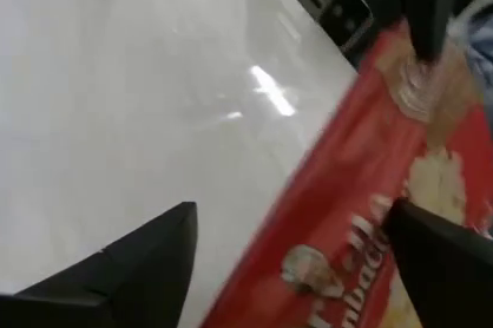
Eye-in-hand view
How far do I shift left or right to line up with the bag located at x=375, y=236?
Maybe 0.020 m to the right.

